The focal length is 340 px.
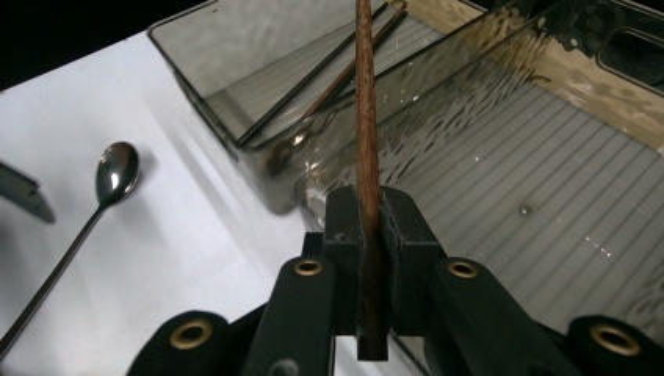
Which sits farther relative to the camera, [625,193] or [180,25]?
[180,25]

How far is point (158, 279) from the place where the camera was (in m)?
0.22

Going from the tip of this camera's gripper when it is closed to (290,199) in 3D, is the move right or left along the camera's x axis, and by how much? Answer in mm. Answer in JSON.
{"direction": "left", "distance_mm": 37}

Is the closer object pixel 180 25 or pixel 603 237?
pixel 603 237

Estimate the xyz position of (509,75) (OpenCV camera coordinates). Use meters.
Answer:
(0.136, -0.086, 0.259)

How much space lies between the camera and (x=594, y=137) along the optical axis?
0.842 feet

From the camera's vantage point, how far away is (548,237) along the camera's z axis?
21.7 centimetres

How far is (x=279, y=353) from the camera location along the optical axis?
4.8 centimetres

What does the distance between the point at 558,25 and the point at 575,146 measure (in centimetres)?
9.1

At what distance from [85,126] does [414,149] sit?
0.29m

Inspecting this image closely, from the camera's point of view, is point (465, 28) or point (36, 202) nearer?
point (36, 202)

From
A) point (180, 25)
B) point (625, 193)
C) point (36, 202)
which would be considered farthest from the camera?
point (180, 25)

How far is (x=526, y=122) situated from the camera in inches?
10.55

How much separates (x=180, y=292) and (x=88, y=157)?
158 mm

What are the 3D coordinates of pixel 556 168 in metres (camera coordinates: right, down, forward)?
(0.162, -0.014, 0.244)

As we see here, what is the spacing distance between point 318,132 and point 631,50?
0.23m

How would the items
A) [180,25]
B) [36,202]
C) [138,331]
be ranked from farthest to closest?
[180,25] > [138,331] > [36,202]

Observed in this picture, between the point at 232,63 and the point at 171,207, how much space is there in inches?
5.53

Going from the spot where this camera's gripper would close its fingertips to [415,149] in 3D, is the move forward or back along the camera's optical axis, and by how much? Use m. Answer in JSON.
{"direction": "forward", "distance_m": 0.122}

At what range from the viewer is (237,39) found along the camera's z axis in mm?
294

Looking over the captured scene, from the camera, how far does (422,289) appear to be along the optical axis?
0.07 m

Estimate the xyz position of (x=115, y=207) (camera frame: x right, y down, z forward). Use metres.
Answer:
(-0.164, 0.015, 0.257)

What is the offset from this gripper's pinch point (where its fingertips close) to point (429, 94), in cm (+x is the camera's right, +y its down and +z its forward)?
(4.7, -6.0, 8.2)

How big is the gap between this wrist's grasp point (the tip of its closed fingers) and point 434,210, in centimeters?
13.6

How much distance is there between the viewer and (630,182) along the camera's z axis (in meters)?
0.23

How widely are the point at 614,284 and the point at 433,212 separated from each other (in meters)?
0.11

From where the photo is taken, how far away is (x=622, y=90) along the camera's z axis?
0.831 feet
